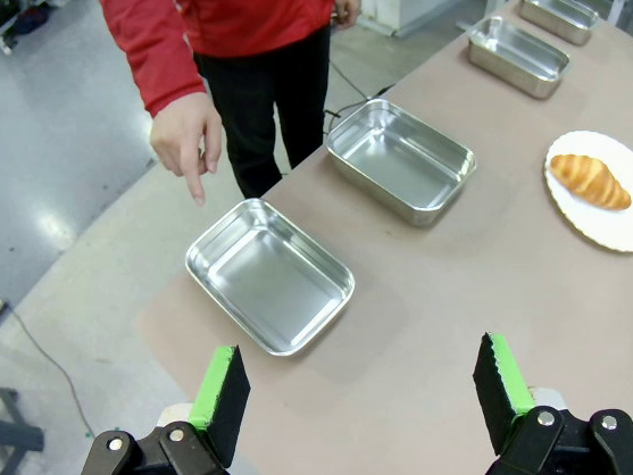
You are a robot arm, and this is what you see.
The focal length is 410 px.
Camera-to-surface at 268,298 range (inches)? Answer in a sentence.
Answer: From the look of it, the surface at 268,298 is 19.7 inches from the camera.
how far the surface at 24,59 from the surface at 416,157
(Unit: inches) Reply in plain English.
Answer: Straight-line distance, the surface at 24,59 to the surface at 416,157: 141.5 inches.
Depth of the surface at 272,148 from the viewer (inches)? Answer in a sentence.
Answer: The depth of the surface at 272,148 is 46.6 inches.
Estimate the distance that separates the surface at 418,382 and the surface at 341,230. (Unit: inches) Answer in a sentence.
Answer: The direct distance between the surface at 418,382 and the surface at 341,230 works out to 8.6 inches.
